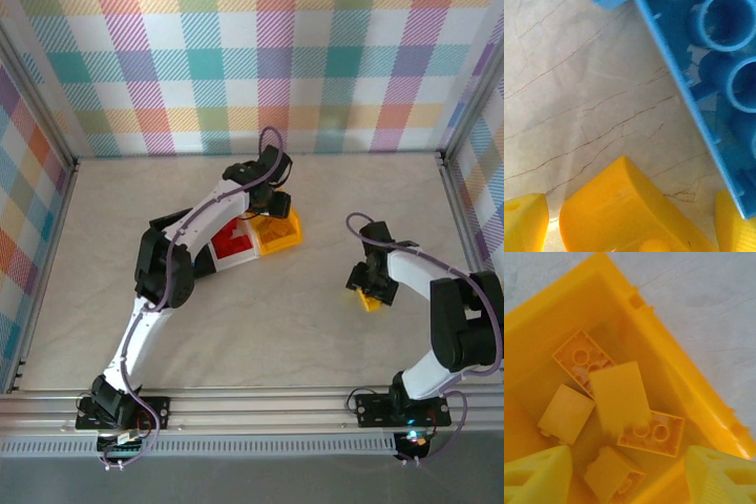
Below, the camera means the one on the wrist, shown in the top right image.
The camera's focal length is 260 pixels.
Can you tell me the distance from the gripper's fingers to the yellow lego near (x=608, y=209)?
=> 1.5 centimeters
